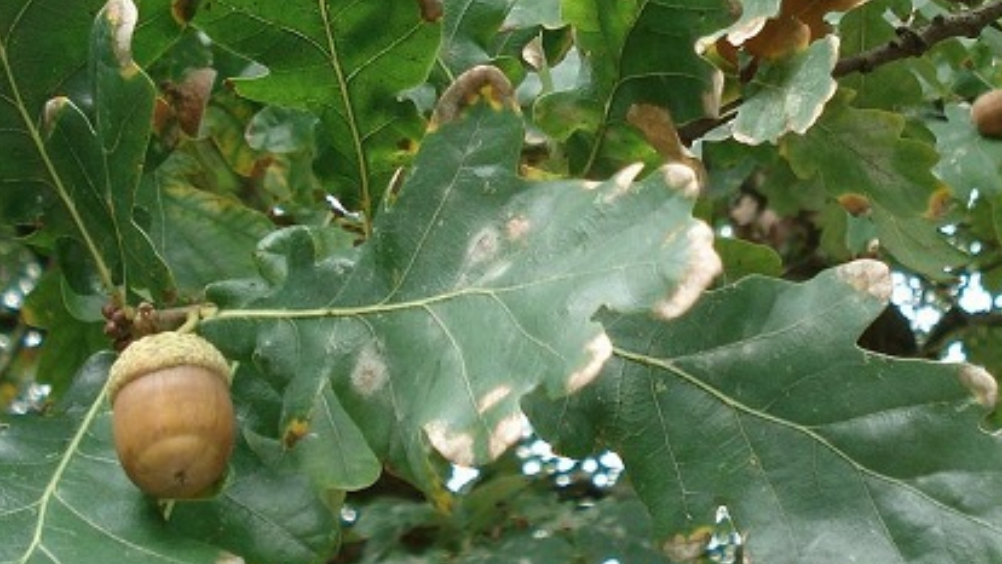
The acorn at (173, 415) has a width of 1.9 cm.
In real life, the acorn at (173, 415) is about 2.7 cm long.
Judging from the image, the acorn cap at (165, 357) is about 1.9 cm long.
